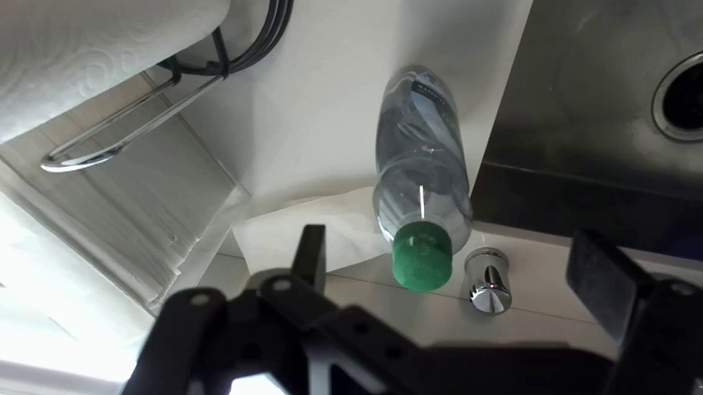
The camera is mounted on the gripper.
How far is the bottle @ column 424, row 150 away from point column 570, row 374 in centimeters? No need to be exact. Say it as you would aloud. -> Nineteen centimetres.
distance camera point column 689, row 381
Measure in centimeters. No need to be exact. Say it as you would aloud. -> Eight centimetres.
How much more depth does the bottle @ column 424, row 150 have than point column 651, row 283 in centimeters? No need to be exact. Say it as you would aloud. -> Fourteen centimetres.
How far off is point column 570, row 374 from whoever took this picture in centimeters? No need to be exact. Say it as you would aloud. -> Nine centimetres.
